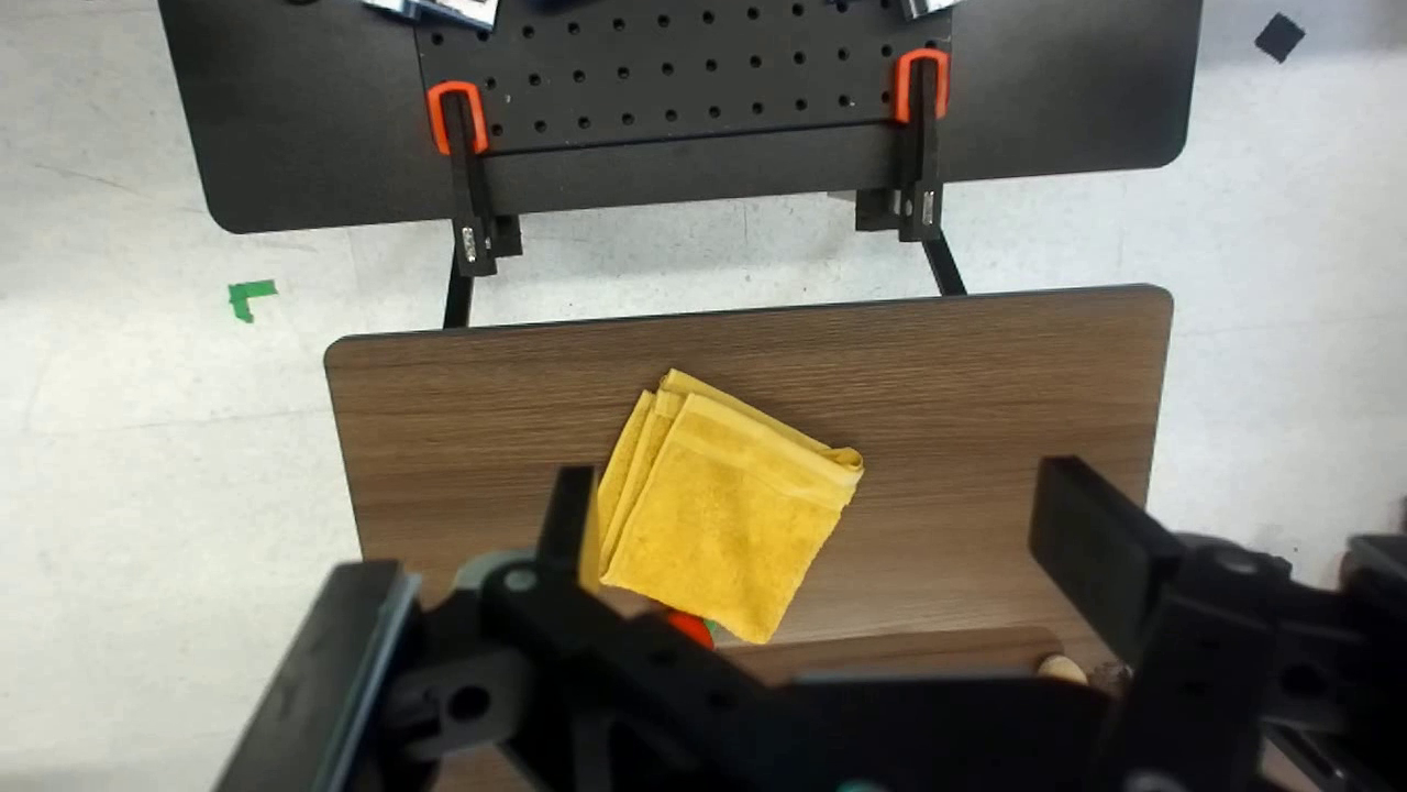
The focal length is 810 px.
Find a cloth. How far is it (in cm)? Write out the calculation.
Position in the image: (731, 507)
Opposite edges: (608, 464), (816, 557)
Span in the image = √((816 - 608)² + (557 - 464)²) = 228 px
Physical span ≈ 17.8 cm
Distance = focal length × physical span / span in the image = 810 × 17.8 / 228 = 63.2 cm
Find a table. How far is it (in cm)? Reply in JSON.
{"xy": [990, 396], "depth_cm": 59.5}
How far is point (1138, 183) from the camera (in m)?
1.268
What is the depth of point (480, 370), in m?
0.584
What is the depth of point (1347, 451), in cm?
142.9
